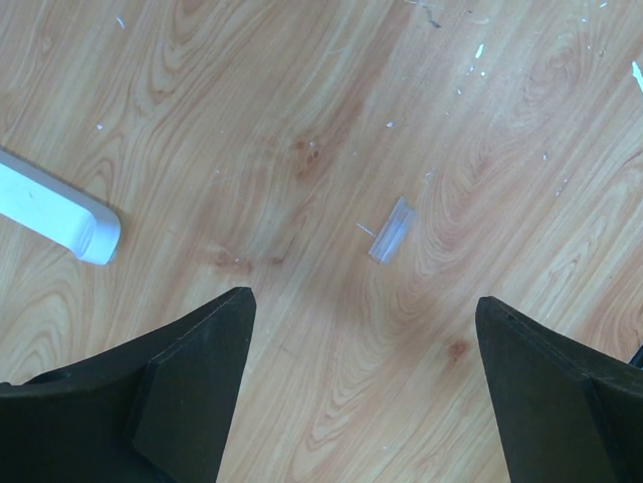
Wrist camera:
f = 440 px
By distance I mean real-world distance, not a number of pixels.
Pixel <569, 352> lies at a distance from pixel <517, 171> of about 0.21 m.
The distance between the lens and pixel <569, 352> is 0.09 m.
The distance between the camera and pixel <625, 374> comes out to 0.07 m.
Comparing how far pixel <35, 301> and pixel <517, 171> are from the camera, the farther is pixel <35, 301>.
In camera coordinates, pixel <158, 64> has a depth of 0.28 m.
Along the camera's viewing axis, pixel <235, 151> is 0.28 m out.
